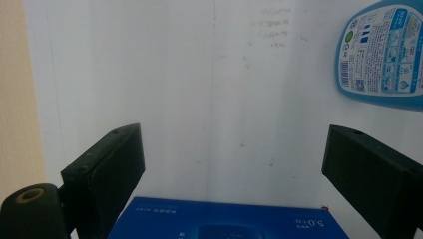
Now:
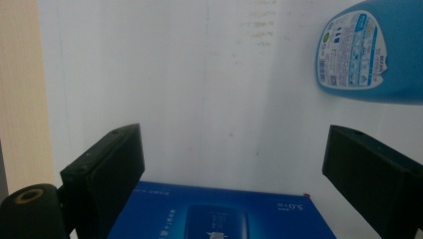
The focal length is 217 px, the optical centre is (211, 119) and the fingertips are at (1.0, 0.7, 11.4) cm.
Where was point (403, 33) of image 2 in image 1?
out of view
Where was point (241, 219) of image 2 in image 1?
out of view
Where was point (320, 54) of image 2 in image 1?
[342, 55]
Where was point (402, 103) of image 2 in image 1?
out of view
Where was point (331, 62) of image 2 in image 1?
[357, 64]
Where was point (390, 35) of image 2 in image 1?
out of view
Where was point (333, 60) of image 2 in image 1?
[360, 62]
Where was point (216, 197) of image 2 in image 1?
[229, 215]
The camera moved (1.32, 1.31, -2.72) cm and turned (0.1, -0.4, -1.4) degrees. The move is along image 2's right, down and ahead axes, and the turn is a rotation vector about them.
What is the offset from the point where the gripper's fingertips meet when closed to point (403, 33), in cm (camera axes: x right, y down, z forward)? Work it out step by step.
In image 1: out of view, so can't triangulate
Depth by eye ≈ 14.8 cm
Right of the camera = (x - centre x) * depth / focal length = (403 - 211) * 14.8 / 217 = 13.1 cm
Down from the camera = (y - centre y) * depth / focal length = (33 - 119) * 14.8 / 217 = -5.9 cm
From the fingertips = (right, down, depth) - fingertips = (13.1, -5.9, 14.8) - (1.0, 0.7, 11.4) = (12.1, -6.6, 3.4) cm
Would the fingertips close on that exact spot? no
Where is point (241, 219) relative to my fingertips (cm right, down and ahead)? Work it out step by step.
In image 1: out of view, so can't triangulate
Depth by eye ≈ 25.9 cm
Right of the camera = (x - centre x) * depth / focal length = (241 - 211) * 25.9 / 217 = 3.6 cm
Down from the camera = (y - centre y) * depth / focal length = (219 - 119) * 25.9 / 217 = 11.9 cm
From the fingertips = (right, down, depth) - fingertips = (3.6, 11.9, 25.9) - (1.0, 0.7, 11.4) = (2.6, 11.2, 14.5) cm
Would the fingertips close on that exact spot? no
